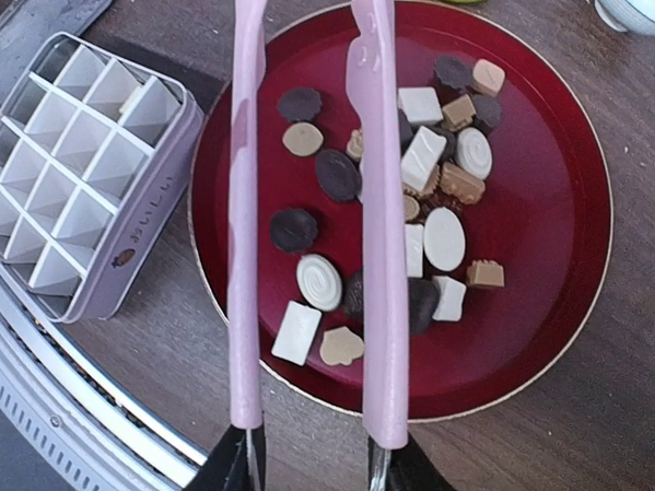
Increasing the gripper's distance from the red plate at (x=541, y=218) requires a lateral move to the left.
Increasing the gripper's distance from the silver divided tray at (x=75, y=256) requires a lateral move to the right.
